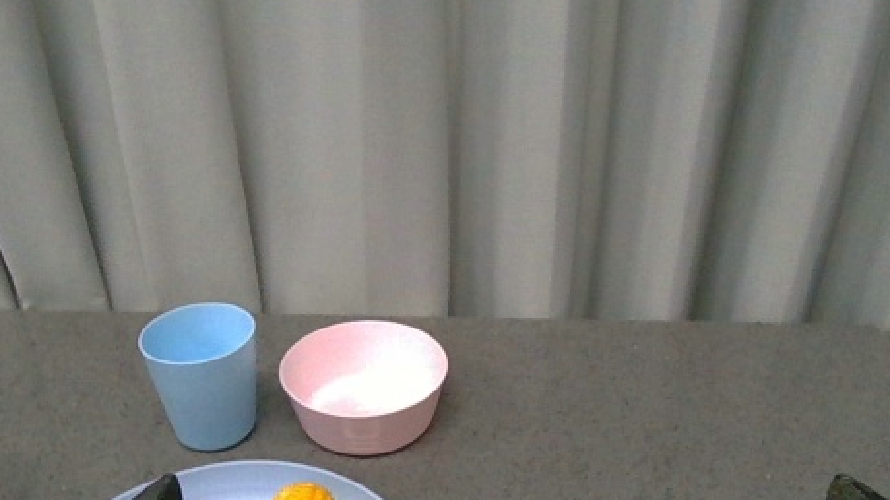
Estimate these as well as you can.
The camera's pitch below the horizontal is 25 deg.
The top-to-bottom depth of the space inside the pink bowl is 4.3 cm.
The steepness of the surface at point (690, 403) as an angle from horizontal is 0 deg.
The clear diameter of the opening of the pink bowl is 11.4 cm.
